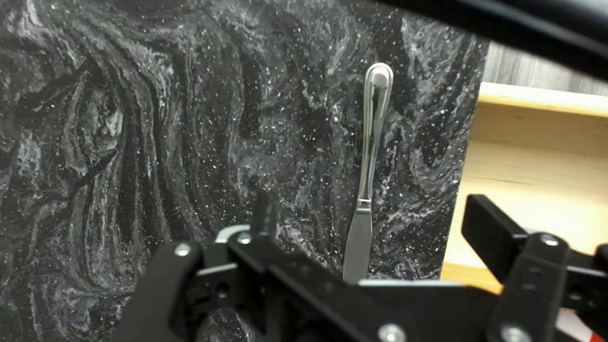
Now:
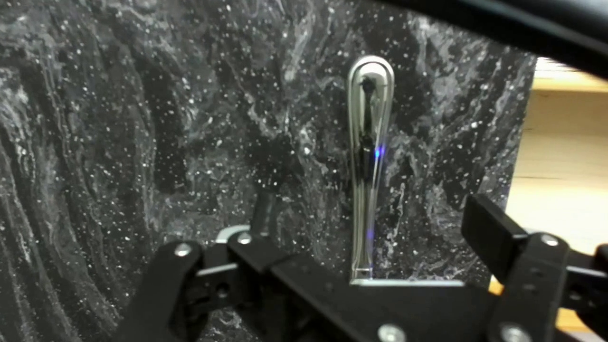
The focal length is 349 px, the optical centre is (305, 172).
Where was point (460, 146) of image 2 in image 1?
[433, 124]
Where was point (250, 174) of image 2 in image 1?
[299, 131]
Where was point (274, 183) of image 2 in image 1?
[313, 138]
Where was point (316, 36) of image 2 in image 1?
[348, 50]
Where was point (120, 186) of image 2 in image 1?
[217, 132]
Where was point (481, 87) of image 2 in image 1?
[447, 88]
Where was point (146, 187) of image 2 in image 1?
[233, 133]
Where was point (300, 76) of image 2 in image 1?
[336, 72]
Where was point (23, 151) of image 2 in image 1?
[163, 104]
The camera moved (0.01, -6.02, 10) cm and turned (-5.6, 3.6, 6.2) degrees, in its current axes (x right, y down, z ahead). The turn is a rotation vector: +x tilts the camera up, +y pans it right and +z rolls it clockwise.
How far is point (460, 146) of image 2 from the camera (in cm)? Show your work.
Match in image 1: (433, 124)
Lens distortion: small
Corrected for the turn = (433, 124) rotated by (5.6, -3.6, -6.2) degrees = (403, 78)
Parallax in y = 78 - 146 = -68 px
Pixels from centre = 78 - 172 = -94 px
Depth = (focal length · move down - pixels from centre · move ahead) / parallax = (349 · (-6.02) - (-94) · 10) / (-68) = (-2100.98 - (-940)) / (-68) = -1160.98 / (-68) = 17.1 cm
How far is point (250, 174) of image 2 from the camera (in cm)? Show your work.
Match in image 1: (299, 131)
Lens distortion: small
Corrected for the turn = (299, 131) rotated by (5.6, -3.6, -6.2) degrees = (270, 98)
Parallax in y = 98 - 174 = -76 px
Pixels from centre = 98 - 172 = -74 px
Depth = (focal length · move down - pixels from centre · move ahead) / parallax = (349 · (-6.02) - (-74) · 10) / (-76) = (-2100.98 - (-740)) / (-76) = -1360.98 / (-76) = 17.9 cm
